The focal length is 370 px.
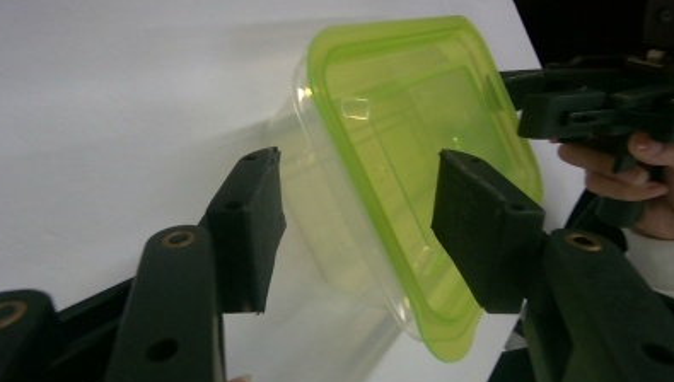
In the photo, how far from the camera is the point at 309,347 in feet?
0.459

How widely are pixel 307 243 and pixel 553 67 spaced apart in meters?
0.210

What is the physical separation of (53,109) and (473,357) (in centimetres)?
22.6

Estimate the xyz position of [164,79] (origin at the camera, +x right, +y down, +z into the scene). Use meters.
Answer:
(-0.060, -0.039, 0.128)

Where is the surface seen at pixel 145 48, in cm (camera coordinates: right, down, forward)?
(-6.6, -4.9, 12.6)

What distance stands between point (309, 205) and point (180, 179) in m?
0.055

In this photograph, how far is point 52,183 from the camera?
9.8 centimetres

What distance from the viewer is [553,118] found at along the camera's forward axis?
18.7 centimetres

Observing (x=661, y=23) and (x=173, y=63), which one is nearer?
(x=173, y=63)

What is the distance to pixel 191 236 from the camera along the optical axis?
7.3cm

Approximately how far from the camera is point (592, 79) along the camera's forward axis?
0.744 ft

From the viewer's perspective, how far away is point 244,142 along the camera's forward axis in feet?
0.474

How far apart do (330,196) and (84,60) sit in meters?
0.102

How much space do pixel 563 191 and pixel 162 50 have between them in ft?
1.379

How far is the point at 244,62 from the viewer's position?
0.155 metres

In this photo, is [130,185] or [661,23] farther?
[661,23]

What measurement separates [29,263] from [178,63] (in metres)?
0.079

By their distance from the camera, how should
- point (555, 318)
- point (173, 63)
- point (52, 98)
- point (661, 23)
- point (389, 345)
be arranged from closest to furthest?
point (555, 318), point (52, 98), point (173, 63), point (389, 345), point (661, 23)

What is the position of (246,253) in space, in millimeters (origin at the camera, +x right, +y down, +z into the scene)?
(-19, 13, 78)

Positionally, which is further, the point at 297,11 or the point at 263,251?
the point at 297,11

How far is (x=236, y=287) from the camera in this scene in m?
0.079

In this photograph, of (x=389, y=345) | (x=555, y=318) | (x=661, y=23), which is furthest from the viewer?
(x=661, y=23)

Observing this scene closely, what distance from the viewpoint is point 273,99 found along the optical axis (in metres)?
0.161
